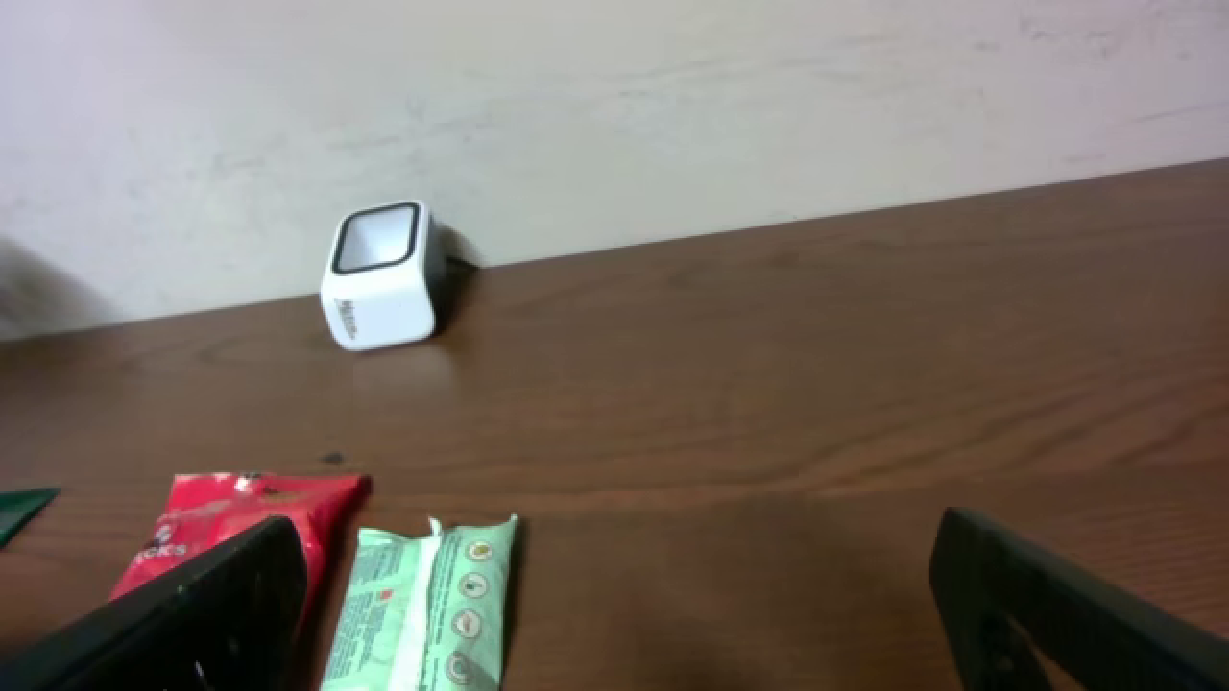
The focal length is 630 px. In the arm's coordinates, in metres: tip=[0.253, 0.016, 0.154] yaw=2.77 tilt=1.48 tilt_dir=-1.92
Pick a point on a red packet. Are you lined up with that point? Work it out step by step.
Red packet: at (219, 501)
Spot straight below the gripper: below the picture
Error right in the picture ~ -0.246 m
Error up in the picture ~ 0.185 m
Picture right, in the arm's axes = (cos(yaw), sin(yaw)) = (cos(2.77), sin(2.77)) = (-0.932, 0.363)
Picture up, in the arm's axes = (-sin(yaw), cos(yaw)) = (-0.363, -0.932)
Move = error right * picture right + error up * picture up = -0.246 * (-0.932, 0.363) + 0.185 * (-0.363, -0.932) = (0.162, -0.262) m
New position = tip + move = (0.253, 0.016) + (0.162, -0.262) = (0.415, -0.246) m
Distance to move = sqrt(0.162**2 + (-0.262)**2) = 0.308 m
Lined up (within 0.02 m)? 0.308 >= 0.02, so no
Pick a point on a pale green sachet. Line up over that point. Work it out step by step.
Pale green sachet: at (419, 624)
Spot straight below the gripper: below the picture
Error right in the picture ~ -0.106 m
Error up in the picture ~ 0.096 m
Picture right, in the arm's axes = (cos(yaw), sin(yaw)) = (cos(2.77), sin(2.77)) = (-0.932, 0.363)
Picture up, in the arm's axes = (-sin(yaw), cos(yaw)) = (-0.363, -0.932)
Move = error right * picture right + error up * picture up = -0.106 * (-0.932, 0.363) + 0.096 * (-0.363, -0.932) = (0.064, -0.128) m
New position = tip + move = (0.253, 0.016) + (0.064, -0.128) = (0.317, -0.112) m
Distance to move = sqrt(0.064**2 + (-0.128)**2) = 0.143 m
Lined up already (within 0.02 m)? 0.143 >= 0.02, so no
